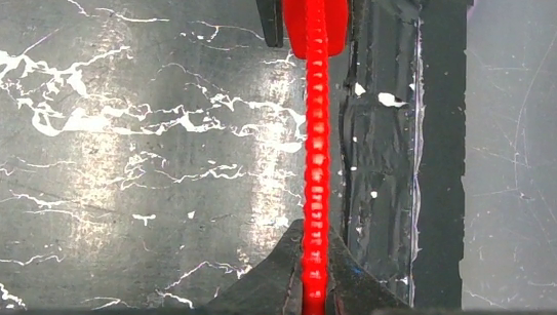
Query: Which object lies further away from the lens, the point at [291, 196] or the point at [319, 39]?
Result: The point at [291, 196].
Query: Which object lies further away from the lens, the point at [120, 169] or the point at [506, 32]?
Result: The point at [506, 32].
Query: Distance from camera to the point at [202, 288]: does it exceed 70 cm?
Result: No.
